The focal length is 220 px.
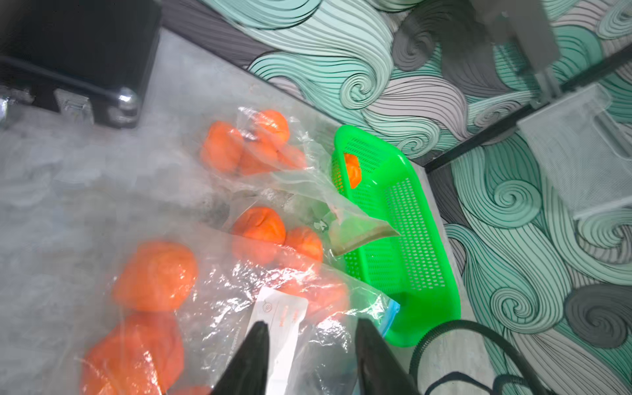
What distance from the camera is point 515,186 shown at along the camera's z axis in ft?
2.22

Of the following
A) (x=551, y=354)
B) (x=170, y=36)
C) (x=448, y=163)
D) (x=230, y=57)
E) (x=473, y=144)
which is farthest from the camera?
(x=448, y=163)

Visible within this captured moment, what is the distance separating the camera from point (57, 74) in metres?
0.22

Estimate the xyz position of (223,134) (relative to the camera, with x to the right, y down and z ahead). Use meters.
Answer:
(-0.124, -0.087, 0.307)

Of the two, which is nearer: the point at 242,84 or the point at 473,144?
the point at 242,84

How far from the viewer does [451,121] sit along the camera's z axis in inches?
28.32

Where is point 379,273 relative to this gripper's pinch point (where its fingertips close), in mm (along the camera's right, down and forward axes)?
(140, 90, 370)

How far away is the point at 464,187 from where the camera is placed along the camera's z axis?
2.576 ft

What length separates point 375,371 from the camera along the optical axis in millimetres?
71

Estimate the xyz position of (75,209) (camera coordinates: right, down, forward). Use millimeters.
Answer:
(-254, 8, 237)

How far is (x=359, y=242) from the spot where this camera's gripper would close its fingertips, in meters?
0.19

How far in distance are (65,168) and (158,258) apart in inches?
6.38

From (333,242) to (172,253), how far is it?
7.77 inches

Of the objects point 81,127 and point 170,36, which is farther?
point 170,36

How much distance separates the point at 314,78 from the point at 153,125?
37.7cm

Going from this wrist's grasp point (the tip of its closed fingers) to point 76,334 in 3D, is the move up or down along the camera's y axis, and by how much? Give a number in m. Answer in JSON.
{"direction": "down", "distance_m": 0.065}

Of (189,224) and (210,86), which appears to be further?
(210,86)

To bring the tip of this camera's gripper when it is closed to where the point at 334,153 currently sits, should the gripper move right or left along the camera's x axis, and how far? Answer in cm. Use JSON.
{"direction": "right", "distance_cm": 4.2}

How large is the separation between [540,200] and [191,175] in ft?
2.89

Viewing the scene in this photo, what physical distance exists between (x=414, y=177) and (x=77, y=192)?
1.939ft

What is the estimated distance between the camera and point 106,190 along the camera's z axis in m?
0.26

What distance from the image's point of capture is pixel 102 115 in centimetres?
25.7

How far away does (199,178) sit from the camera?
0.33 metres

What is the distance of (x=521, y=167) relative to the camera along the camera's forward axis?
26.40 inches

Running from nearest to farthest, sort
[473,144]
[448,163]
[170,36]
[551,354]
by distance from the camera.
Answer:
1. [170,36]
2. [551,354]
3. [473,144]
4. [448,163]

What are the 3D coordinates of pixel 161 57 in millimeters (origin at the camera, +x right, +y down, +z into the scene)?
(-254, -228, 374)

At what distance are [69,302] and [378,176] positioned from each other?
22.42 inches
